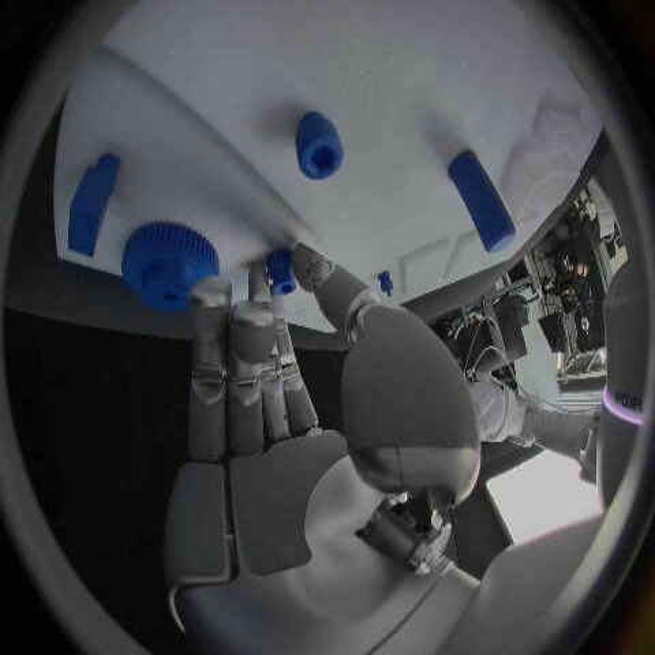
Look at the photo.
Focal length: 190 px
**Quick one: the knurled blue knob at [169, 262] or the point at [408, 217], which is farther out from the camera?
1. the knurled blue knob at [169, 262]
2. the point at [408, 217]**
2.

